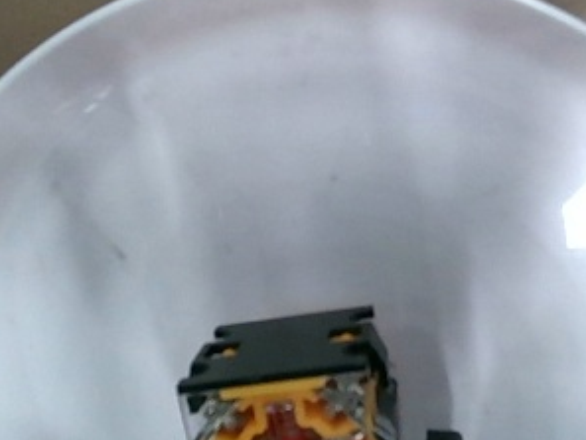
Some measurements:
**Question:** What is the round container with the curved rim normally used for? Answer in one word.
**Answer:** Holding

**Question:** In this picture, how far from the camera is point (0, 243)?
**Answer:** 159 mm

**Question:** What's the camera depth reading for the pale pink plate at (340, 158)?
**Answer:** 144 mm

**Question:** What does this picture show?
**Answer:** It shows a black and orange part with a clear casing and metal pieces, resting on a round, glossy white surface with a curved rim.

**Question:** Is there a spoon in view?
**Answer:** No, there is no spoon in view.

**Question:** depth from camera for point (206, 318)
**Answer:** 156 mm

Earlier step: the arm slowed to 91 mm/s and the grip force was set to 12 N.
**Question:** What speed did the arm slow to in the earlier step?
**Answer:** The arm slowed to 91 mm/s.

**Question:** Which of point (26, 2) and the orange switch at (294, 439) is at the greater distance from the camera?
**Answer:** point (26, 2)

